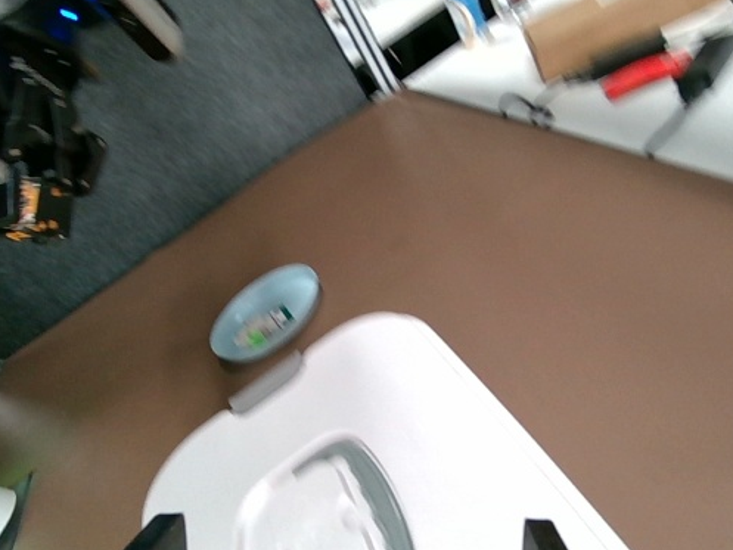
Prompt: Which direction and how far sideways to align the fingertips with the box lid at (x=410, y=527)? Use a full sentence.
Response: Laterally, the box lid at (x=410, y=527) lies away from the gripper tips by 1.8 cm to the right.

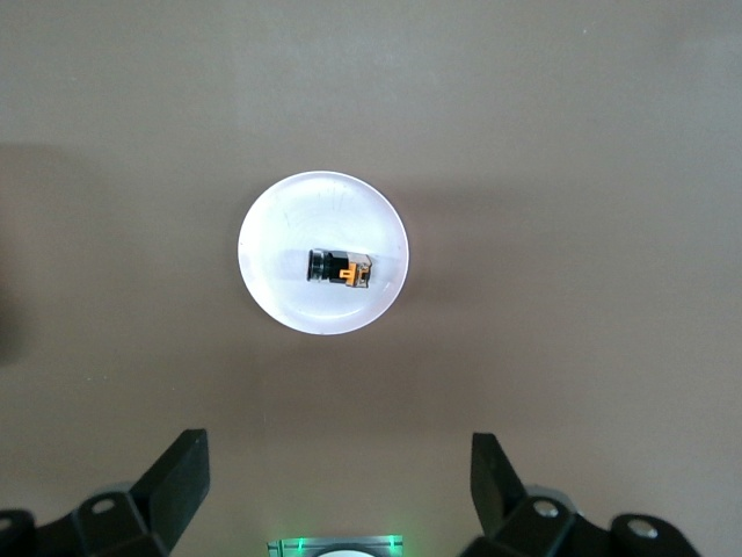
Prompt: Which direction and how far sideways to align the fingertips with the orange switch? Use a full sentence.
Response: Laterally, the orange switch lies away from the gripper tips by 2.1 cm to the left.

